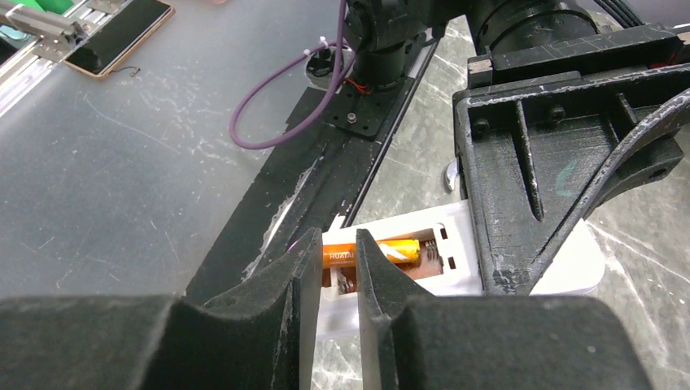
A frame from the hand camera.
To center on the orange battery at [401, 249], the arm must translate right.
